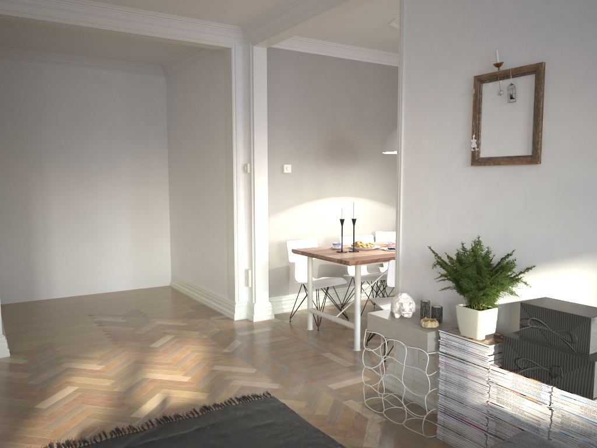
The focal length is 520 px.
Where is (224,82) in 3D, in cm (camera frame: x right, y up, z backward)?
(-73, 147, -507)

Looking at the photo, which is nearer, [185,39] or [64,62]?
[185,39]

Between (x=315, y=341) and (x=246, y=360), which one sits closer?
(x=246, y=360)

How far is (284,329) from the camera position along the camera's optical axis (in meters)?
4.77

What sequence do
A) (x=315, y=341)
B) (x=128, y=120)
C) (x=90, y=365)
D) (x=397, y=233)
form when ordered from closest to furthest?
(x=397, y=233) < (x=90, y=365) < (x=315, y=341) < (x=128, y=120)

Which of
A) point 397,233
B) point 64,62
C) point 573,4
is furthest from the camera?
point 64,62

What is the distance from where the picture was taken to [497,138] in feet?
8.67

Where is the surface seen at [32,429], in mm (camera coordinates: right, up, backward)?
(-1472, -1091, -2859)

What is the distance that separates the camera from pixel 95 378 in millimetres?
3589

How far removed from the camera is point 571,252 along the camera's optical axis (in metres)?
2.35

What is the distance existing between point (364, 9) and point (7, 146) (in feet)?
13.4

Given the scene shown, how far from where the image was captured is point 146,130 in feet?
21.2

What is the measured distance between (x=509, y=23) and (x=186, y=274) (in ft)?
15.4

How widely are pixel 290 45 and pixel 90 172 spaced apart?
283 cm

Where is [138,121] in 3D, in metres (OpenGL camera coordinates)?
(-1.98, 1.37, -6.40)

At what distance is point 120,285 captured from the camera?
645cm

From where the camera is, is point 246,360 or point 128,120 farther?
point 128,120

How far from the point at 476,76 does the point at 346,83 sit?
304cm

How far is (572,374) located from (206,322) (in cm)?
354

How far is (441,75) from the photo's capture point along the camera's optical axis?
2925 mm

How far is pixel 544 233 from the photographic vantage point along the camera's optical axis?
8.04 ft

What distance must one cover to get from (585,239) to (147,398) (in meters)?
2.64

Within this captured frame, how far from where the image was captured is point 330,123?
5.54 m
